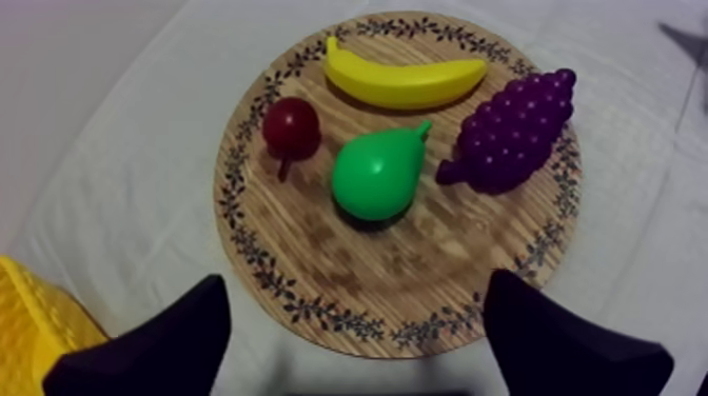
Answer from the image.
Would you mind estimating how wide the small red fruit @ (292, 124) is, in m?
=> approx. 0.049 m
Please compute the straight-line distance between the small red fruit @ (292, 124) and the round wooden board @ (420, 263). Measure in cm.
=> approx. 15.5 cm
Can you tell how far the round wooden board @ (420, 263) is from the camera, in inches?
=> approx. 12.6 in
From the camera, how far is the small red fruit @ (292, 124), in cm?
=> approx. 33.4 cm
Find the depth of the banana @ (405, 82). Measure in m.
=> approx. 0.333 m
